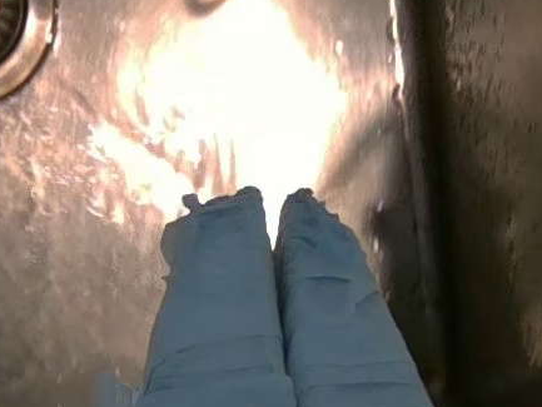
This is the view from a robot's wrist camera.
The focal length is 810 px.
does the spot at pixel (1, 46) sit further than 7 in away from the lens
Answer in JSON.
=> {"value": true}
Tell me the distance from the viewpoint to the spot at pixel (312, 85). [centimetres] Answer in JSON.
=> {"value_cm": 42.6}
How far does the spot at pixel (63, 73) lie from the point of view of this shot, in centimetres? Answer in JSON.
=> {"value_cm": 43.5}
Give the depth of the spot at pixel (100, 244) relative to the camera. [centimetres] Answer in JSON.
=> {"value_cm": 46.3}
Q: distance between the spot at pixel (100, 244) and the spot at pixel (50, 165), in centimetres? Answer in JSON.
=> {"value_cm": 5.4}
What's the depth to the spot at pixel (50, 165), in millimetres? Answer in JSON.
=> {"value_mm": 450}
